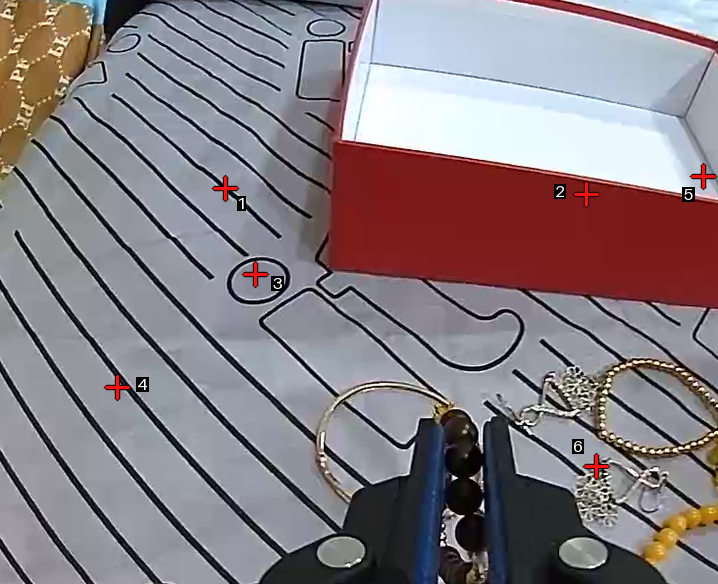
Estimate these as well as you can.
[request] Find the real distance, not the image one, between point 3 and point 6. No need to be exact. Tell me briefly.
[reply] As the crow flies, point 3 to point 6 is 157mm.
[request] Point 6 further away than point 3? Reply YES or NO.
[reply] NO
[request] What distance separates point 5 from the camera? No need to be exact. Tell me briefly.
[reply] Point 5 is at a depth of 327mm.
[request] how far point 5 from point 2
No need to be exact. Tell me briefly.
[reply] distance from point 5 to point 2 is roughly 179mm
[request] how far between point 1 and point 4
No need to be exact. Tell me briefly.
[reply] A string stretched from point 1 to point 4 would measure 113mm.
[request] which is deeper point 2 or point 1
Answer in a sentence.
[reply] Checking point 2 against point 1, the farther from the camera turns out to be point 1.
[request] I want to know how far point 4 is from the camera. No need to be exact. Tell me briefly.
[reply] Looking through the camera, point 4 is about 213mm away.
